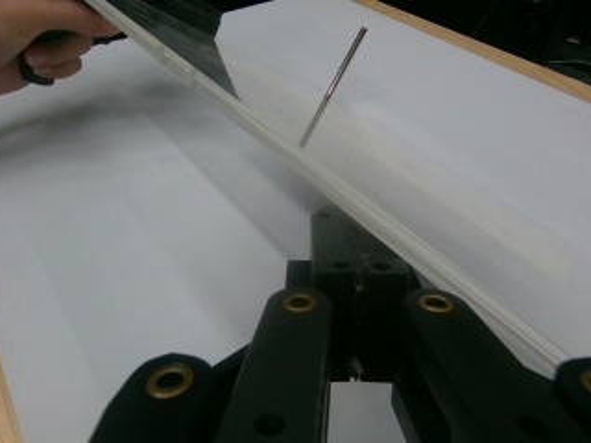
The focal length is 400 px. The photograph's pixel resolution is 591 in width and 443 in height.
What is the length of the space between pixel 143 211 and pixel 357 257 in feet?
0.759

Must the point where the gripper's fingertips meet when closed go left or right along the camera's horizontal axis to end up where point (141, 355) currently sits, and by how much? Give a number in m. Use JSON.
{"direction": "left", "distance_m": 0.092}

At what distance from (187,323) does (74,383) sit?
60 mm

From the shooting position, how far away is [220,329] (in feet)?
0.729

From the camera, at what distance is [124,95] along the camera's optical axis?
1.283 feet

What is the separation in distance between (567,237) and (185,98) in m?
0.338

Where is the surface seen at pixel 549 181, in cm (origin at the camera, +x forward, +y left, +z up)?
(30.3, -19.6, 3.1)

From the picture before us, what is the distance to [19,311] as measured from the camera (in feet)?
0.759

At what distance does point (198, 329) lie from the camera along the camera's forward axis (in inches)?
8.75

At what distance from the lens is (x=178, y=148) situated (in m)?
0.333

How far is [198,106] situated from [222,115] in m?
0.028

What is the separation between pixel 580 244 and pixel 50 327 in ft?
1.083

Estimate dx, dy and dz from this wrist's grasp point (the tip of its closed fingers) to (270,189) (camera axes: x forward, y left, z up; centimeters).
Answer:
(18.7, 3.0, 3.0)

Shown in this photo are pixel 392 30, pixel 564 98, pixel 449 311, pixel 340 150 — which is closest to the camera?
pixel 449 311

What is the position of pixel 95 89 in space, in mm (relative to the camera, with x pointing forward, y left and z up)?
(398, 197, 130)

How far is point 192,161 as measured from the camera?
12.65 inches

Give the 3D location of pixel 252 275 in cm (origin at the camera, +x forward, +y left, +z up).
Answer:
(24.6, 2.6, -3.3)

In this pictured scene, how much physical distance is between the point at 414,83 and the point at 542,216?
0.193 meters

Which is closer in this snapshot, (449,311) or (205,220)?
(449,311)

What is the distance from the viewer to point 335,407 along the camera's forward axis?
0.192m

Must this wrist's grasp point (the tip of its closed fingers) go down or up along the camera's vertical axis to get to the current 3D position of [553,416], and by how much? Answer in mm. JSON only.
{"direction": "down", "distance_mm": 17}

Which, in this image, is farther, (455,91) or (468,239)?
(455,91)

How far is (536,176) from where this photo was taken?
1.009 ft

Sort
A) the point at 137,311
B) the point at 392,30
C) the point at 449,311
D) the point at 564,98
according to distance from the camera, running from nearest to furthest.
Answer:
the point at 449,311, the point at 137,311, the point at 564,98, the point at 392,30

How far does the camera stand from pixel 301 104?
1.242 feet

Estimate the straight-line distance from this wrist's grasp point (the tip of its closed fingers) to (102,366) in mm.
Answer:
162

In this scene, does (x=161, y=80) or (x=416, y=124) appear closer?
(x=416, y=124)
